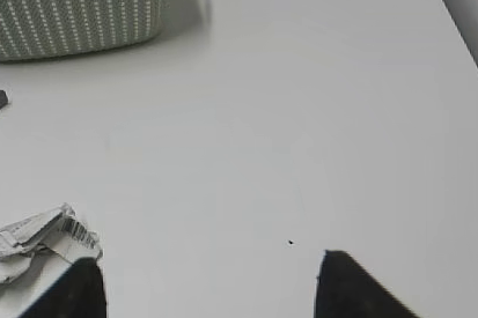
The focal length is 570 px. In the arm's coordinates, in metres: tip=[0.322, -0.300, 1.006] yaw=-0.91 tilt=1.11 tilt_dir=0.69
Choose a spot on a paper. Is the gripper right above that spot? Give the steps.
Paper: pixel (21, 250)
Going straight down, the gripper lands: below the image
Gap right in the image ≈ -0.127 m
Gap up in the image ≈ 0.137 m
Image right, in the arm's axes = (cos(yaw), sin(yaw)) = (cos(-0.91), sin(-0.91)) = (0.614, -0.790)
Image up, in the arm's axes = (-sin(yaw), cos(yaw)) = (0.790, 0.614)
Move = gap right · image right + gap up · image up = -0.127 · (0.614, -0.790) + 0.137 · (0.790, 0.614) = (0.030, 0.184) m
Goal = tip + move = (0.322, -0.300) + (0.030, 0.184) = (0.352, -0.116) m
Distance to move = √(0.030² + 0.184²) = 0.186 m
Lined up (within 0.02 m)? 0.186 ≥ 0.02, so no
